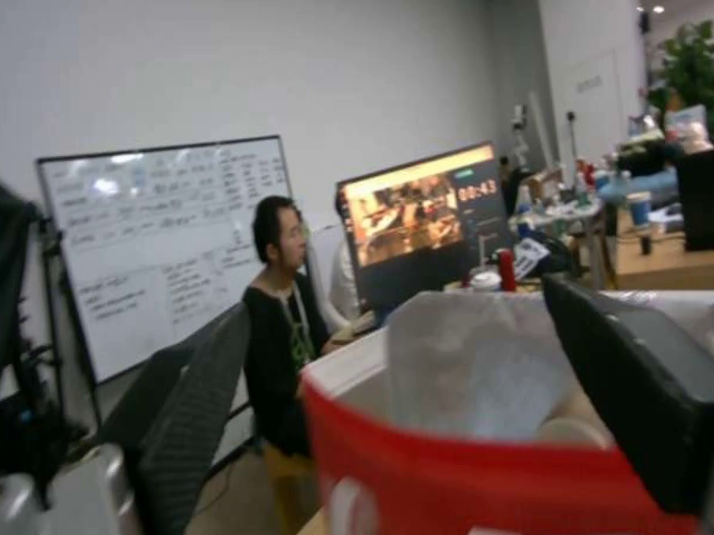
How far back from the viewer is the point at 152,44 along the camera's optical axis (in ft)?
8.083

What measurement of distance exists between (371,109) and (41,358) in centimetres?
326.4

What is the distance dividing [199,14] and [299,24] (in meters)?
0.950

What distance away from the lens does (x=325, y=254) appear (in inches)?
124.84

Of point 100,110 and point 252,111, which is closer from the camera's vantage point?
point 100,110

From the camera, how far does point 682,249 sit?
1357 millimetres

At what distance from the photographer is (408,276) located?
1.420 m

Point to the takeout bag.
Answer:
(489,474)

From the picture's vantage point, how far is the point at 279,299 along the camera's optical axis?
1811 mm

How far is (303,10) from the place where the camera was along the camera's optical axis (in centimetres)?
343.2

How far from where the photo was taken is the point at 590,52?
16.459ft

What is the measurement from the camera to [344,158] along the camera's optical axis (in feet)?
12.031

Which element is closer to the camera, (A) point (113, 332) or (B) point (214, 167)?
(A) point (113, 332)

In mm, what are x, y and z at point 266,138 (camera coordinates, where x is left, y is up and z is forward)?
(696, 748, 2980)

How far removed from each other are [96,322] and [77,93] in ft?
3.185

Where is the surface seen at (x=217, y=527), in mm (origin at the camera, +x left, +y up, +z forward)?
(780, -1089, 2122)

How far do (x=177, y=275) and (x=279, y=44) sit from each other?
172.3cm

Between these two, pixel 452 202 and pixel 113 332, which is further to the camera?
pixel 113 332
